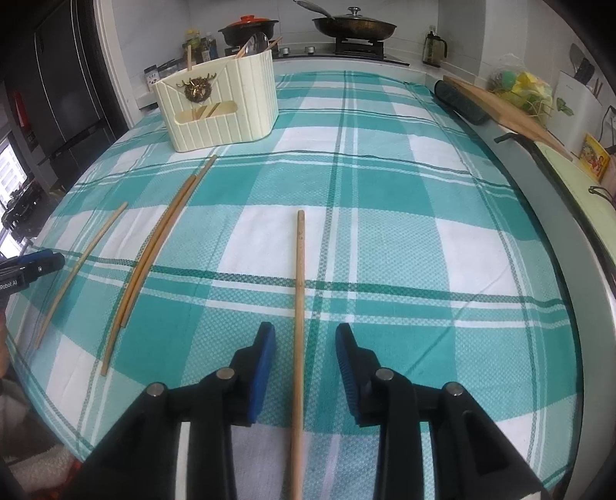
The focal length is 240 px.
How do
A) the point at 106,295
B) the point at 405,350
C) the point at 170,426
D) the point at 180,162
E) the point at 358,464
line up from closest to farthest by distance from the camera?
the point at 170,426 → the point at 358,464 → the point at 405,350 → the point at 106,295 → the point at 180,162

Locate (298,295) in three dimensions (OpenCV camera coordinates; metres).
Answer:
(-0.003, 0.019, 0.155)

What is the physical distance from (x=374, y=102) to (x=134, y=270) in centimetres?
47.4

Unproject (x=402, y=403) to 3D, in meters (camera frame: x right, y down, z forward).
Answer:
(0.032, 0.044, 0.062)

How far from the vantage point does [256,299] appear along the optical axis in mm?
157

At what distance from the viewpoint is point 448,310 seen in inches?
5.53

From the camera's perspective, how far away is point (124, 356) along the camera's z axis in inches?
5.20

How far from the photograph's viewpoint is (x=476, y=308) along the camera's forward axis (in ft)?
0.454

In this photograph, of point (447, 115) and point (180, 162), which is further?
point (447, 115)

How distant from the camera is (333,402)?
0.383 feet

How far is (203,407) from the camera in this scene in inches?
2.36

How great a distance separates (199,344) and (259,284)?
0.059 meters

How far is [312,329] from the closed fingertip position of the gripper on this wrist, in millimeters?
15

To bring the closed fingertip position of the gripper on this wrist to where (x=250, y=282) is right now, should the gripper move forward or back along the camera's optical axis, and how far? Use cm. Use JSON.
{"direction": "forward", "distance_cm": 3.5}

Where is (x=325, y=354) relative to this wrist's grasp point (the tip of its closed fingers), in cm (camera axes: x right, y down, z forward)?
(1.2, 1.6, 0.4)

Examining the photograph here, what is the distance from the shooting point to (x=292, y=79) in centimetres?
49.9

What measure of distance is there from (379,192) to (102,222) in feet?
1.114

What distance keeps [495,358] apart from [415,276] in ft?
0.290

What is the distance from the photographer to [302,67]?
0.506 m

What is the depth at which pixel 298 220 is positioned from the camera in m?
0.192

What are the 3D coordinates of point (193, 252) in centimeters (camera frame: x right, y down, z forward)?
(-9.2, -1.1, 18.3)

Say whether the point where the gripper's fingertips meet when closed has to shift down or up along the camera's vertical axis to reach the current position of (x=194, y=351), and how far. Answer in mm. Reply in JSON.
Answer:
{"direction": "down", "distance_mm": 20}

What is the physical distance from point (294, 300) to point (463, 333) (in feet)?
0.394

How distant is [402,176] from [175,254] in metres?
0.236

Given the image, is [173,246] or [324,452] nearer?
[324,452]

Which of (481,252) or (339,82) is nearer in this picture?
(481,252)

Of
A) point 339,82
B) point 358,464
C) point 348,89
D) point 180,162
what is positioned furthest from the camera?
point 339,82
